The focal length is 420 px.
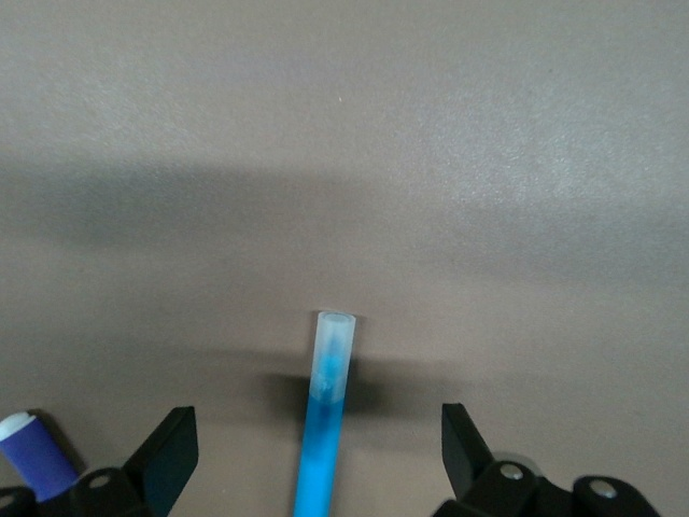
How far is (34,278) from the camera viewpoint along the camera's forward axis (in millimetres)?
174

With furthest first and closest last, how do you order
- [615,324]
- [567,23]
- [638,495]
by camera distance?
[615,324] → [567,23] → [638,495]

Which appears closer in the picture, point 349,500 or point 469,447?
point 469,447

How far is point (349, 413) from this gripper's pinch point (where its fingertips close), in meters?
0.025

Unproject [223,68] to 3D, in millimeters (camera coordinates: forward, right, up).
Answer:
(157, -47, 73)

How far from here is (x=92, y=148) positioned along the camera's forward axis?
0.163 meters

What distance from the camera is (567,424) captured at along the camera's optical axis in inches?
7.20

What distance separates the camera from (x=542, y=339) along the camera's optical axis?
176 millimetres

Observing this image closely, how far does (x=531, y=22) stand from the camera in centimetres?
15.2

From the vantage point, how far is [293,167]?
0.164m

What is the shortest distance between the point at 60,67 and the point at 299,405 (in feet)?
0.544

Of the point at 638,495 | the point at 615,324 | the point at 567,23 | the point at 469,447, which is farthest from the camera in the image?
the point at 615,324

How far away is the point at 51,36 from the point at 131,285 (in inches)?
3.91

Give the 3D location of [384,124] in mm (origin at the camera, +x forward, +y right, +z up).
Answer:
(160, 15, 52)

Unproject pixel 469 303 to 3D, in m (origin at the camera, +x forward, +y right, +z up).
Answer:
(0.173, 0.051, -0.018)

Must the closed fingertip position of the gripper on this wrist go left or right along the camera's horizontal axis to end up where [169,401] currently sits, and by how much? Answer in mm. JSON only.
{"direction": "left", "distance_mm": 68}

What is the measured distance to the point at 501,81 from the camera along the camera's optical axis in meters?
0.156

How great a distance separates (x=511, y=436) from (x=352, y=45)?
0.177m

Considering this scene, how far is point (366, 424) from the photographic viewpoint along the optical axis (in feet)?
0.606

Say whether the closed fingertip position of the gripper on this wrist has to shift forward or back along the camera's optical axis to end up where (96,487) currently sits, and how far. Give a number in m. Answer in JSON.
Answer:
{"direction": "back", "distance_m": 0.064}

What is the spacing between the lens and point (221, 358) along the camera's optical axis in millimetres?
180

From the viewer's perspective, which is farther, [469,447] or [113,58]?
[113,58]

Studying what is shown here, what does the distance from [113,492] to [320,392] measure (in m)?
0.087

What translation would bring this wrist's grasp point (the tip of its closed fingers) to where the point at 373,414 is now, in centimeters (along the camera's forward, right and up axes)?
(2.0, 2.2, -0.8)

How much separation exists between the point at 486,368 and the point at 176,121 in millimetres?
163

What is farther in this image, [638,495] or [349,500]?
[349,500]
